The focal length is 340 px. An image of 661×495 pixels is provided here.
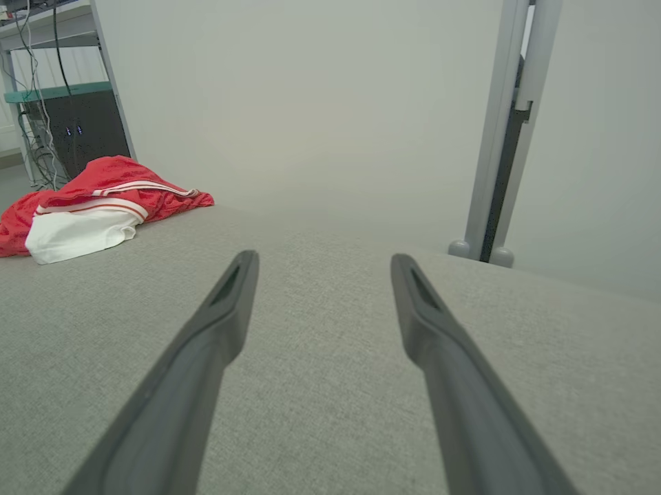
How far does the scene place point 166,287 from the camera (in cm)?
33.1

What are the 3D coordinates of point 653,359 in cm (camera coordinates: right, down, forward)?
(23.6, 8.2, 23.9)

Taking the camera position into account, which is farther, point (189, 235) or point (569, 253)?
point (569, 253)

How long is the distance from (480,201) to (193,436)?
2.117 ft

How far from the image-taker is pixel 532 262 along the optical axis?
62.2 cm

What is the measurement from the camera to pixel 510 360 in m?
0.239

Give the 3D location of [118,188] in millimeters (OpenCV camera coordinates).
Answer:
(-295, -83, 462)

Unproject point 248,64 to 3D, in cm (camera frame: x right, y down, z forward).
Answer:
(-17.7, -39.5, 71.9)

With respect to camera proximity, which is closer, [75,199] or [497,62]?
[75,199]

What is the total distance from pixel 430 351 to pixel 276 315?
224 millimetres

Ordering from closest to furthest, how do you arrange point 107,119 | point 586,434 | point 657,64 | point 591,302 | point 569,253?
point 586,434
point 591,302
point 657,64
point 569,253
point 107,119

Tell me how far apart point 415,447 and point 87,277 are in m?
0.358

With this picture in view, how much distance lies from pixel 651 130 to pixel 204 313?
2.094 feet

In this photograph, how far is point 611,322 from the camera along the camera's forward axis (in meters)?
0.280

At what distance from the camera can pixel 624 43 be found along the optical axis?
0.436 meters

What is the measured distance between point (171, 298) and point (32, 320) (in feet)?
0.402

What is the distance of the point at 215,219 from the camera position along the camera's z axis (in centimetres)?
49.6

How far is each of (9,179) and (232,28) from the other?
2.042 meters

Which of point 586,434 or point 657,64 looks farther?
point 657,64

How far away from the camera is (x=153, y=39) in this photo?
2.658ft

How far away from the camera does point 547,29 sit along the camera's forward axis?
0.473 metres

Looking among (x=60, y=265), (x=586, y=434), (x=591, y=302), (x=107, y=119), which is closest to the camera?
(x=586, y=434)

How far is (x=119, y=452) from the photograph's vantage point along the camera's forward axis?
53 mm
